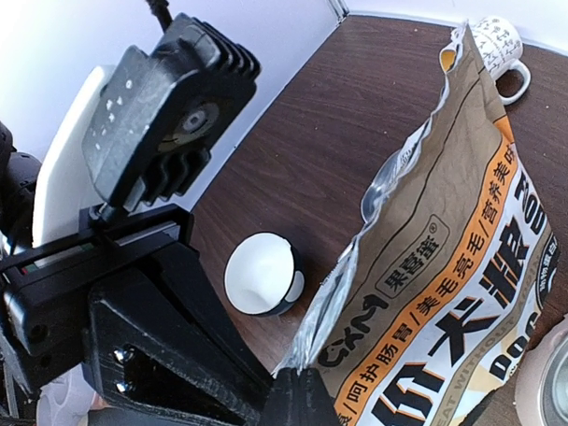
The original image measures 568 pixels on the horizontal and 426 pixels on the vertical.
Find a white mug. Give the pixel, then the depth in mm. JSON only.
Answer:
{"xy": [495, 40], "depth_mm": 336}

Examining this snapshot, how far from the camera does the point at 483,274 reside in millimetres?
132

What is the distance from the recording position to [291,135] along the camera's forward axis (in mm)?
574

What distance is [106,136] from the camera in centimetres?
7.1

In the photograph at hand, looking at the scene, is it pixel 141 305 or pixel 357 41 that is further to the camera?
pixel 357 41

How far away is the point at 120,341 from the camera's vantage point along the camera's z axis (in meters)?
0.085

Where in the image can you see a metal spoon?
(377, 187)

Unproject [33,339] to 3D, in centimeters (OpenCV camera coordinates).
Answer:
(-7.5, 3.8, 6.9)

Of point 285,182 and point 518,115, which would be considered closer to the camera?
point 518,115

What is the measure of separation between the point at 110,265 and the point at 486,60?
0.478m

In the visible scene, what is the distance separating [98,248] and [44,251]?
0.021 meters

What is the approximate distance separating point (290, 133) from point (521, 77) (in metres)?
0.422

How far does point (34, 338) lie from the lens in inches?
2.72

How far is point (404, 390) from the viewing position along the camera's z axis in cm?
13.7

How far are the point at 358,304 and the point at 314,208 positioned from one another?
371mm

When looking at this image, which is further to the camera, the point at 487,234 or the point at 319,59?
the point at 319,59

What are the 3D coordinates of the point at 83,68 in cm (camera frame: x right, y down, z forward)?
(-34.6, -24.6, 43.2)

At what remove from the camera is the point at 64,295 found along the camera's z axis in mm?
77

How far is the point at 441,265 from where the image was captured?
12.3 centimetres
